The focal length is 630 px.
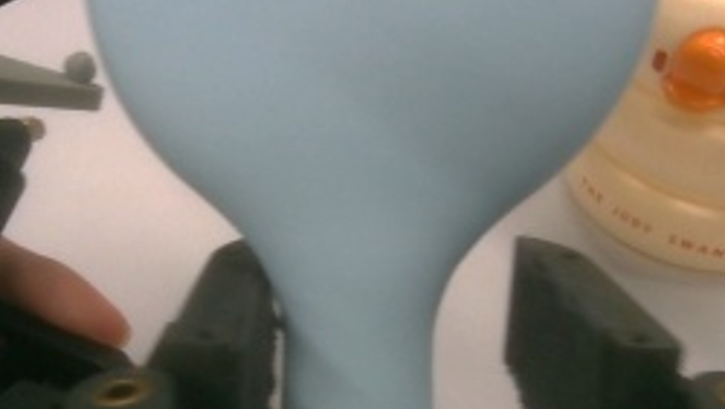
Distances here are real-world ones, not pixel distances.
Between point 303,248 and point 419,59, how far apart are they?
0.027 meters

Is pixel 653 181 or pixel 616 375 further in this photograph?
pixel 653 181

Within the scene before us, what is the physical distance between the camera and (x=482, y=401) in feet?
0.668

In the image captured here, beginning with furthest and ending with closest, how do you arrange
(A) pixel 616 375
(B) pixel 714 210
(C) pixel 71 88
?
(B) pixel 714 210 → (C) pixel 71 88 → (A) pixel 616 375

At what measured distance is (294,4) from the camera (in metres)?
0.075

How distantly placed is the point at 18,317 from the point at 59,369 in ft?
0.048

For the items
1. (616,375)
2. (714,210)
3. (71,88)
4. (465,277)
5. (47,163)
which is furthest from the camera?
(47,163)

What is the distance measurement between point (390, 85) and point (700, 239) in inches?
6.91

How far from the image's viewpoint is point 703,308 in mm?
221

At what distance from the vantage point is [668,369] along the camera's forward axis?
0.229 feet

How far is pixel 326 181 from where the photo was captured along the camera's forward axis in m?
0.079

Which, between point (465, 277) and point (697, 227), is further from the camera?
point (465, 277)

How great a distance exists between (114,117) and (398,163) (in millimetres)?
280

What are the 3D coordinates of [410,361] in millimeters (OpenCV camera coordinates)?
(6, 21, 83)

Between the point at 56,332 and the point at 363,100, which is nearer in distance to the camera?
the point at 363,100

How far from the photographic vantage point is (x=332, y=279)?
0.266 feet

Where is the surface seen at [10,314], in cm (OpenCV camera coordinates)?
(-7.4, 2.3, 12.8)

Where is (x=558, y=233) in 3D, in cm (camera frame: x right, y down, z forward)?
(7.6, 1.2, 24.9)

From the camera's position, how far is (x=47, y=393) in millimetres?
115

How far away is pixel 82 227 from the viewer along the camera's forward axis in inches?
10.65

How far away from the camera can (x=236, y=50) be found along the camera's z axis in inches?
2.99
